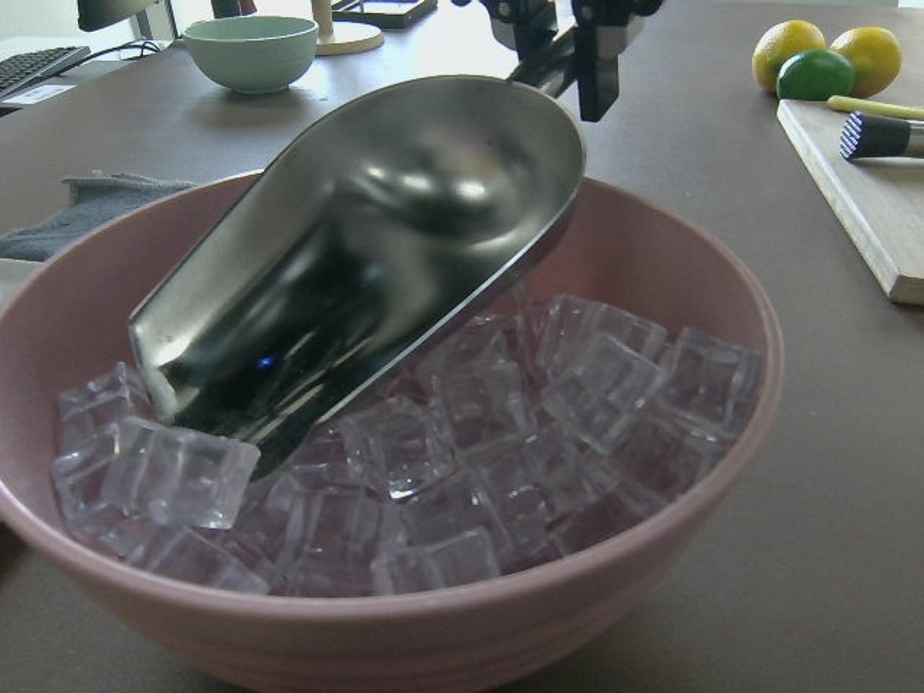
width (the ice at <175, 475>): 0.02 meters
